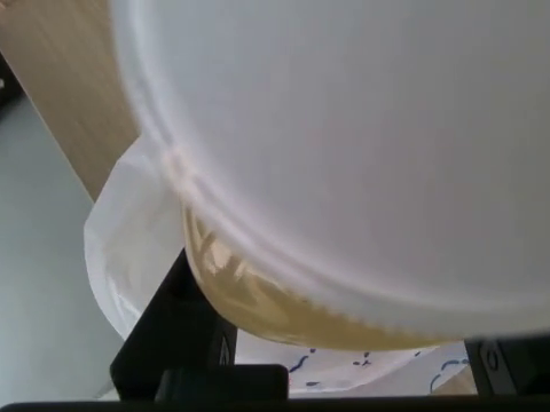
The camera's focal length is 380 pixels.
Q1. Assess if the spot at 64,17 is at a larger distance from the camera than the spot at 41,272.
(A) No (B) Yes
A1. (A) No

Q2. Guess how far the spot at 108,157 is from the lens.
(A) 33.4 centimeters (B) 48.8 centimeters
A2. (A) 33.4 centimeters

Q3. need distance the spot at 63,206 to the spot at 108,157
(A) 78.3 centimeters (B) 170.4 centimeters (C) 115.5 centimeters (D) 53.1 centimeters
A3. (C) 115.5 centimeters

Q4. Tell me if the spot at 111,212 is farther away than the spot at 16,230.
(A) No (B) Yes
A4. (A) No

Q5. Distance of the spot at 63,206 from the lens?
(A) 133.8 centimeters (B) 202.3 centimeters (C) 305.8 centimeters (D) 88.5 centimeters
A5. (A) 133.8 centimeters

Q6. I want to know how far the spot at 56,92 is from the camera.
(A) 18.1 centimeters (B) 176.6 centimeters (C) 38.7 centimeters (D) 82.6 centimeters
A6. (C) 38.7 centimeters

